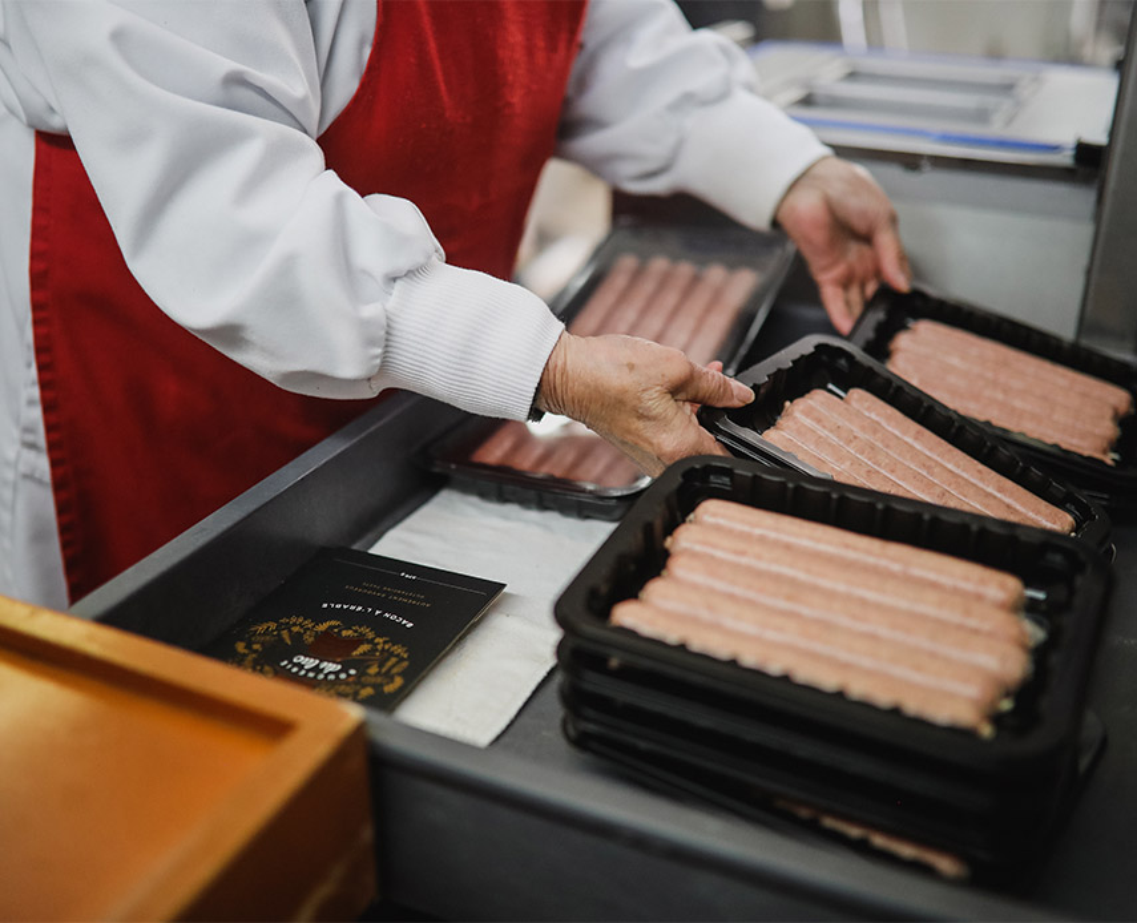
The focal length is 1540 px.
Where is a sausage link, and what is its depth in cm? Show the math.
Pixel: (818, 666)
Edge pixels: (613, 611), (991, 712)
Apparent span = sqrt((991 - 613)^2 + (712 - 611)^2) = 391 px
Real span: about 15.2 cm
Depth = focal length * real span / apparent span = 1540 * 15.2 / 391 = 59.9 cm
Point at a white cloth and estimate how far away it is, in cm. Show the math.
Pixel: (509, 620)
Edge pixels: (464, 742), (509, 506)
Apparent span = sqrt((509 - 464)^2 + (742 - 506)^2) = 240 px
Real span: about 12.4 cm
Depth = focal length * real span / apparent span = 1540 * 12.4 / 240 = 79.6 cm
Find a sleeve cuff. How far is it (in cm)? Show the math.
Pixel: (467, 341)
Edge pixels: (387, 322), (547, 359)
Apparent span = sqrt((547 - 387)^2 + (359 - 322)^2) = 164 px
Real span: about 8.2 cm
Depth = focal length * real span / apparent span = 1540 * 8.2 / 164 = 77.0 cm
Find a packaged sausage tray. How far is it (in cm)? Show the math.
Pixel: (819, 725)
Edge pixels: (560, 621), (1099, 733)
Apparent span = sqrt((1099 - 560)^2 + (733 - 621)^2) = 551 px
Real span: about 21.5 cm
Depth = focal length * real span / apparent span = 1540 * 21.5 / 551 = 60.1 cm
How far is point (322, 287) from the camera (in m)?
0.73
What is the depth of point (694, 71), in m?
1.07
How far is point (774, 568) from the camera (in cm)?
64.5
